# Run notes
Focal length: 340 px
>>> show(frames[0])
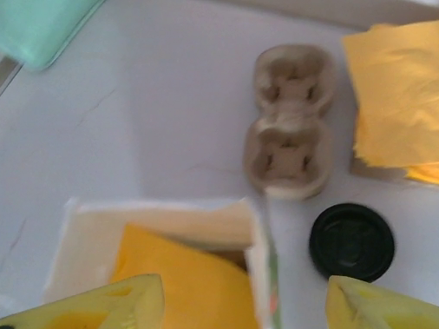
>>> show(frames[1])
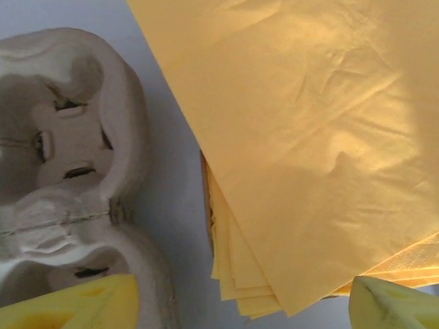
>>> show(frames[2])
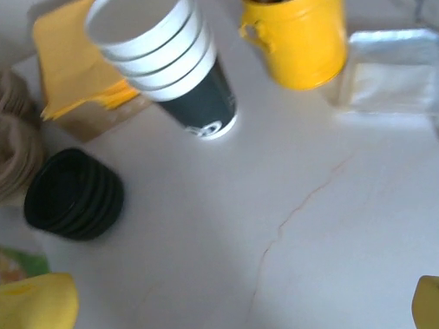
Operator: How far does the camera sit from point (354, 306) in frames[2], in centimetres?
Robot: ~26.0 cm.
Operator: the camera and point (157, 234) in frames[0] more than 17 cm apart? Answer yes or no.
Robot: Yes.
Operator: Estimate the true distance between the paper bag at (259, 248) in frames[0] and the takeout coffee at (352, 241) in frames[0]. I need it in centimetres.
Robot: ~23.0 cm.
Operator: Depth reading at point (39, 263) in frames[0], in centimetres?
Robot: ~49.2 cm.
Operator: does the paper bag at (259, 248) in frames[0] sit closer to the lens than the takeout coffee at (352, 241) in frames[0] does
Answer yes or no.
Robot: Yes.
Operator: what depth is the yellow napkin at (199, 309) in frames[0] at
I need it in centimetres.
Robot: ~27.8 cm.
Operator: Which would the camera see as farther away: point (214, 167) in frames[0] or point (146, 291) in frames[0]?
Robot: Point (214, 167) in frames[0].
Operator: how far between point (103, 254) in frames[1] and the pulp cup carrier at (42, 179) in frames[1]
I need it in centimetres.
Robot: ~7.5 cm.
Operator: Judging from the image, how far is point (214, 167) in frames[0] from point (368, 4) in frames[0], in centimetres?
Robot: ~34.4 cm.
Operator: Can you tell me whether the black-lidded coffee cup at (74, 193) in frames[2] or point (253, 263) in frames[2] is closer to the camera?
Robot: Point (253, 263) in frames[2].
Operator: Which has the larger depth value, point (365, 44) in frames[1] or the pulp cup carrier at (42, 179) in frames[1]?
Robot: The pulp cup carrier at (42, 179) in frames[1].
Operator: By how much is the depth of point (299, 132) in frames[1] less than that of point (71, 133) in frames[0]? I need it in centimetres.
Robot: 38.5 cm.
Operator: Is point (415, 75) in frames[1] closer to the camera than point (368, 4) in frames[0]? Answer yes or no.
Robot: Yes.
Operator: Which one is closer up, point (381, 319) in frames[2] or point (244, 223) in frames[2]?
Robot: Point (381, 319) in frames[2].
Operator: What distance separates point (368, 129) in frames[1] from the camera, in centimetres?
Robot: ~18.1 cm.
